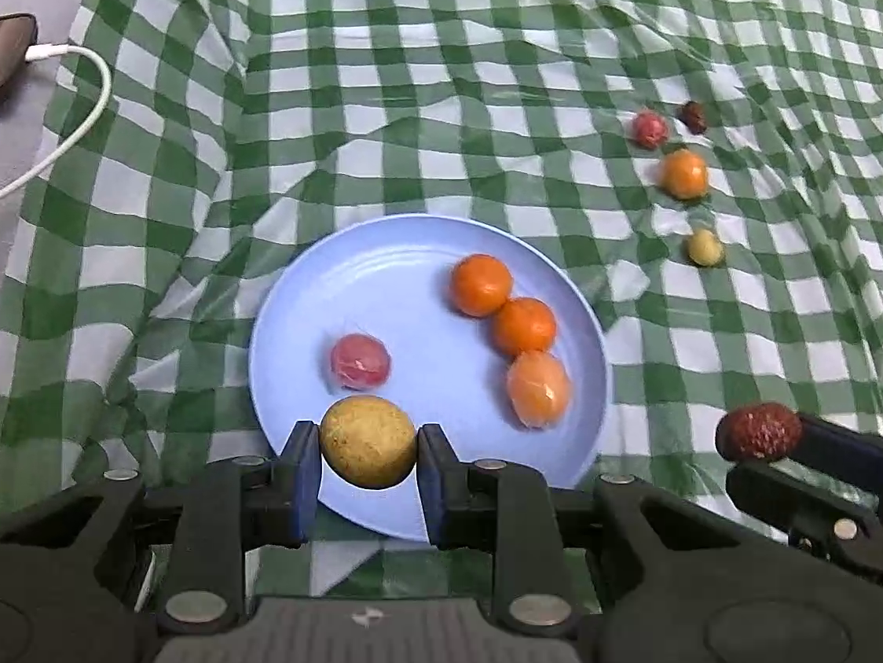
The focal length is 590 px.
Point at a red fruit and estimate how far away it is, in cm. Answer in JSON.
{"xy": [762, 431], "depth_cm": 15.1}
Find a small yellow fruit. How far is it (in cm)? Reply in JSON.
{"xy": [705, 250], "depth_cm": 37.2}
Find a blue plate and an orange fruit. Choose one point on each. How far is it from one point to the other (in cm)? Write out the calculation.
Blue plate: pixel (378, 278), depth ≈ 35.7 cm
Orange fruit: pixel (482, 278), depth ≈ 33.6 cm
Offset across the image ≈ 6.0 cm
Depth offset = 35.7 − 33.6 = 2.1 cm
Distance = √(offset across the image² + depth offset²) = √(6.0² + 2.1²) = 6.4 cm
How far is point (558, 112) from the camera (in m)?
0.465
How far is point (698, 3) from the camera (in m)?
0.516
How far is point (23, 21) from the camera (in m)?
0.251
